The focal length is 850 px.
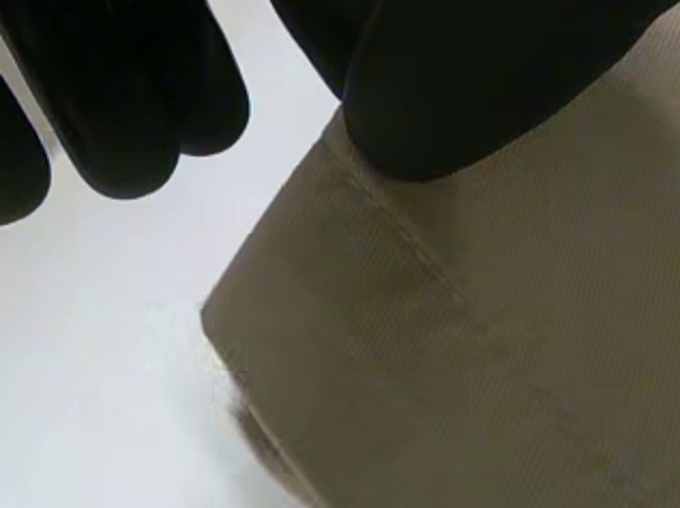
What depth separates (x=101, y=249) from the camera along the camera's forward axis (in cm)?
51.6

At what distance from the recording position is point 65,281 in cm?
51.8

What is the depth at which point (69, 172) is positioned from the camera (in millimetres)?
642

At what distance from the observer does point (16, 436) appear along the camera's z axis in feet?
1.45

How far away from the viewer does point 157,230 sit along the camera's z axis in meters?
0.48

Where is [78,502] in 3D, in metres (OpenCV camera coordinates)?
(-0.118, 0.112, 0.372)

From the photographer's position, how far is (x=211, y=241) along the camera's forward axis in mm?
442

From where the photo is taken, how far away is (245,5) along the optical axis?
24.60 inches

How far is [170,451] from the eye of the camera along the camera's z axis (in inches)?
14.04

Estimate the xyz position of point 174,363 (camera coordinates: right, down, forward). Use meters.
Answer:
(-0.078, 0.051, 0.393)

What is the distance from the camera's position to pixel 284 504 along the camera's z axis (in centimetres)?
30.4
